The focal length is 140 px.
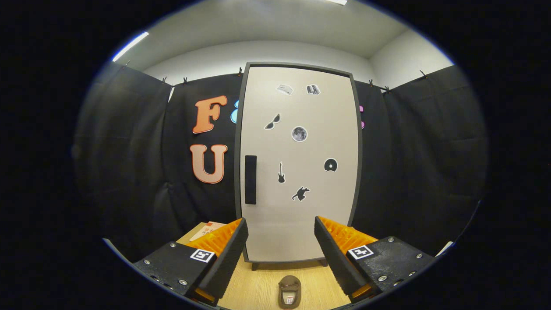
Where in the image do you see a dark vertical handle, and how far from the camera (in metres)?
(250,179), 0.329 metres

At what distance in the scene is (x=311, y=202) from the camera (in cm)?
37.1

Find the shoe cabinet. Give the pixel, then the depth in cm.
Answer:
(298, 181), 36.8 cm

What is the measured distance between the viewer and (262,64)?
369mm

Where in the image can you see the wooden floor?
(257, 290)

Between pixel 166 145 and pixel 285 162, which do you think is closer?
pixel 285 162

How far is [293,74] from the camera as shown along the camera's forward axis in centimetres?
37.4

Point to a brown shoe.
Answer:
(289, 291)

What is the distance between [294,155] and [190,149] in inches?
32.06

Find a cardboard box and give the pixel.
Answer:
(204, 231)

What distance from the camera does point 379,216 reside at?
2.820ft

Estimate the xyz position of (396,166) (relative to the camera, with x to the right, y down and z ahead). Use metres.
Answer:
(0.945, 0.092, 0.823)

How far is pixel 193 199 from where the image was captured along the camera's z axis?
871 millimetres

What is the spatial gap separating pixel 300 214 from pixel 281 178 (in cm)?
13.4

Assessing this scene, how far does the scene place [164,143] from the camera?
2.812 feet

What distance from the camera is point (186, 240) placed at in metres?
0.527

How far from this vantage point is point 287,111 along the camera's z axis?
369 millimetres

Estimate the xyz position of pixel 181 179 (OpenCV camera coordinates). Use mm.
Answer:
(-680, 198, 869)

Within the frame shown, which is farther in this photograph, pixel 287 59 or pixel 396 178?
pixel 287 59

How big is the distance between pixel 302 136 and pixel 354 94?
0.859 feet

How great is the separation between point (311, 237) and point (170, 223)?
1.035 meters
